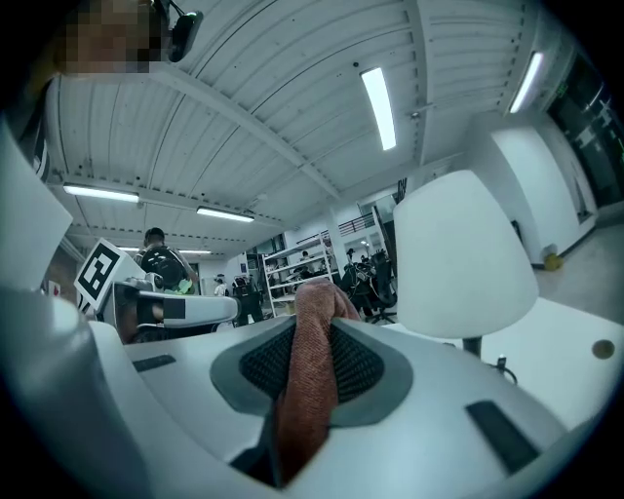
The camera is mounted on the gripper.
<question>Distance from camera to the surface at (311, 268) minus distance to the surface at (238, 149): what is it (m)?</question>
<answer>2.08</answer>
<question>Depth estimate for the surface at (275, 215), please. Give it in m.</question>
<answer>4.02</answer>
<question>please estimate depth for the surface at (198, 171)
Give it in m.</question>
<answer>1.80</answer>
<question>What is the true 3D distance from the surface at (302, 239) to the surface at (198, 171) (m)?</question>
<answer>4.00</answer>
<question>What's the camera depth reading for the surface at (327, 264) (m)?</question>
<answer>3.00</answer>
